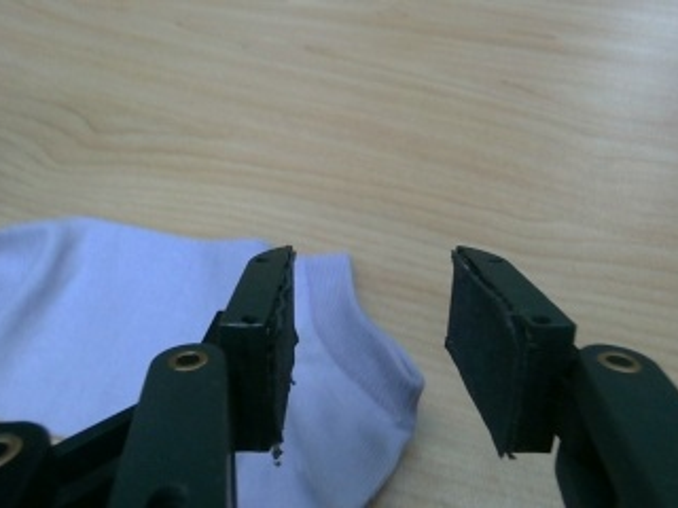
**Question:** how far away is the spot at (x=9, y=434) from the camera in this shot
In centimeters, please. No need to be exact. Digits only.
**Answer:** 6

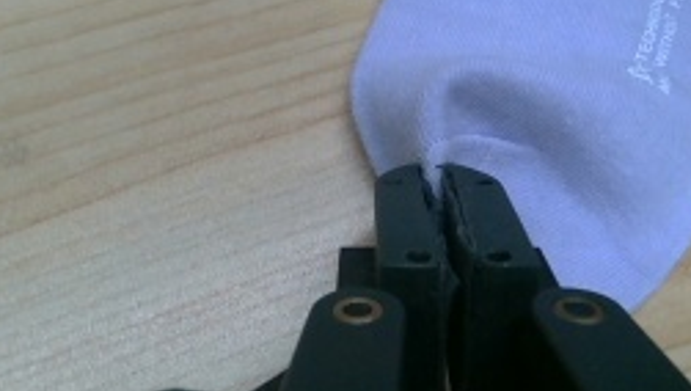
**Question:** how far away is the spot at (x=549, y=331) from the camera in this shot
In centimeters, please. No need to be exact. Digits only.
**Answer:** 7

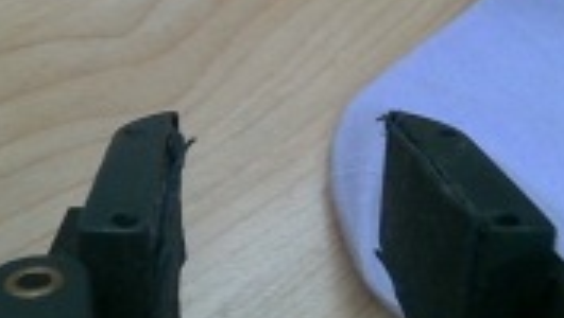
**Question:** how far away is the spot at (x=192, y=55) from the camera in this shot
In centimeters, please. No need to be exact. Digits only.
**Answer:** 18

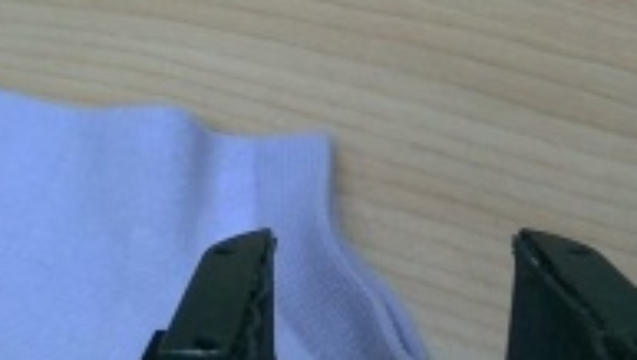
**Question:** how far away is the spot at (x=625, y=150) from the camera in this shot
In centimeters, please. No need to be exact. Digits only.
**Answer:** 15

